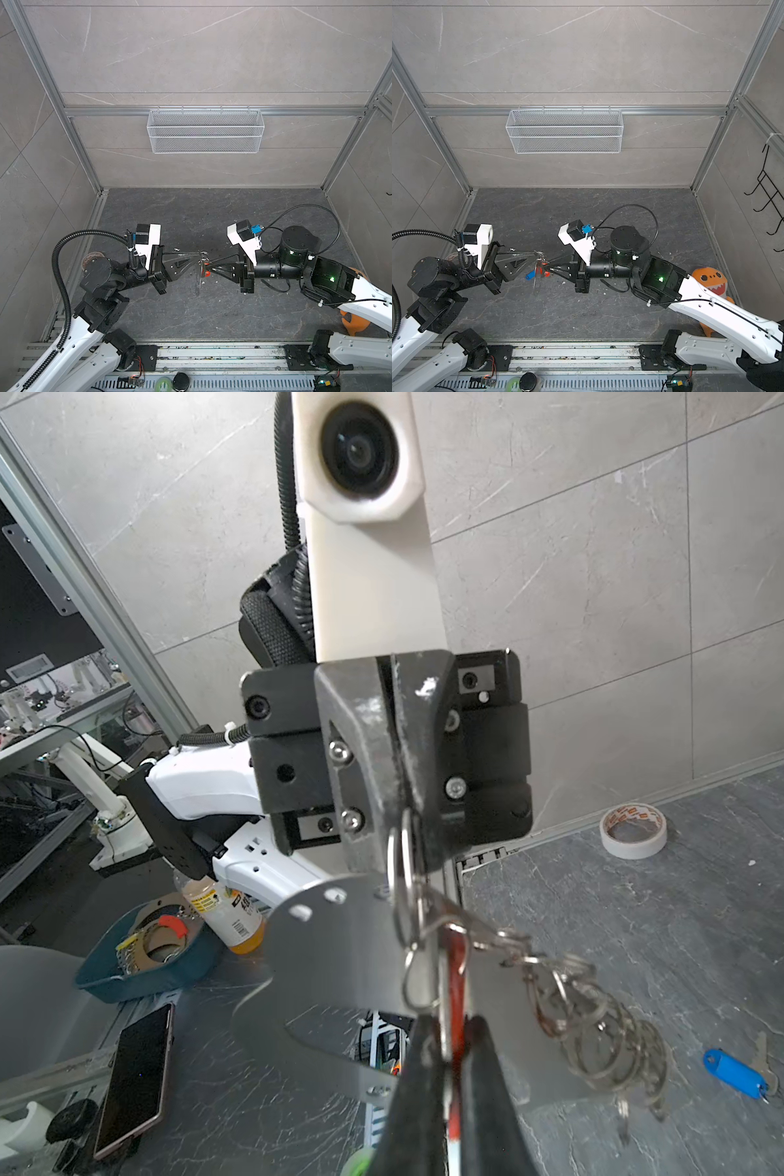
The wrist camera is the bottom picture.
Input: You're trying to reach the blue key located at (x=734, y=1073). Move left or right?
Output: Right.
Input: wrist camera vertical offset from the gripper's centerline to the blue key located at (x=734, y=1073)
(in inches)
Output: Down: 12.0 inches.
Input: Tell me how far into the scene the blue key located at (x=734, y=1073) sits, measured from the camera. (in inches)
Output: 15.5 inches.
